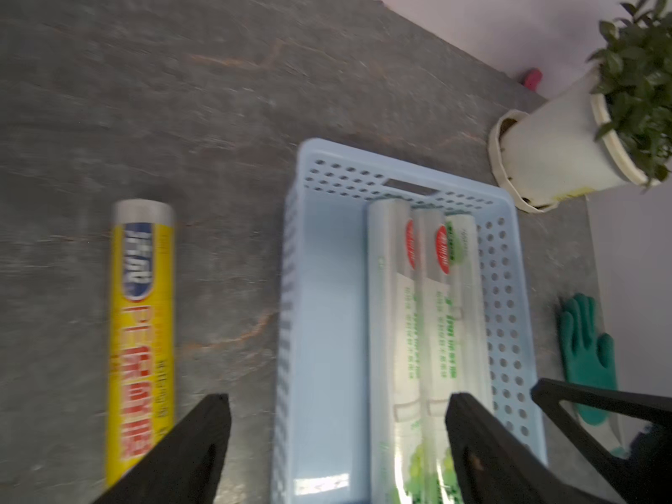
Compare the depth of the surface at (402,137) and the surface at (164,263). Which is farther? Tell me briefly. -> The surface at (402,137) is further.
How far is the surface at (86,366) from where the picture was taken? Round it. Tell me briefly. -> 8 in from the camera.
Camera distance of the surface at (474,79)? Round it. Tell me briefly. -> It's about 19 in away.
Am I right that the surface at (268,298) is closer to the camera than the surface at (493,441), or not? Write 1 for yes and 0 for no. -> 0
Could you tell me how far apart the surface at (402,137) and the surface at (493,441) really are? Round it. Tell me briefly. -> Best guess: 15 in.
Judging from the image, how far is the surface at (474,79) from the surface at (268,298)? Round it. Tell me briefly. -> Roughly 19 in in a straight line.
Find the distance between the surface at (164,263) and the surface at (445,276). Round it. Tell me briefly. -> Close to 11 in.
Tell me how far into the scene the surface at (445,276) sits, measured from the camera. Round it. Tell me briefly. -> Close to 12 in.
